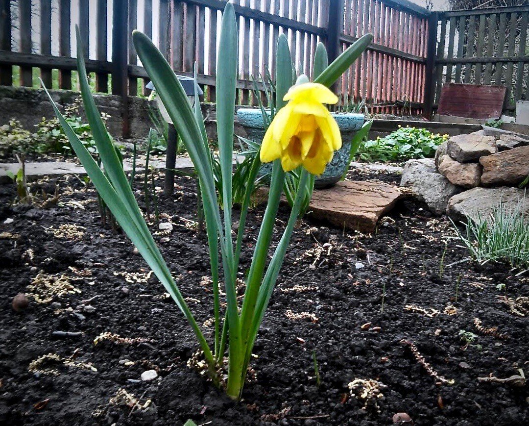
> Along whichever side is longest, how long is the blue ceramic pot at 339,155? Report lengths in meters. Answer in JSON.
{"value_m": 0.32}
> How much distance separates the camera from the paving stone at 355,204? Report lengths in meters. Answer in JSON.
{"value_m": 1.87}
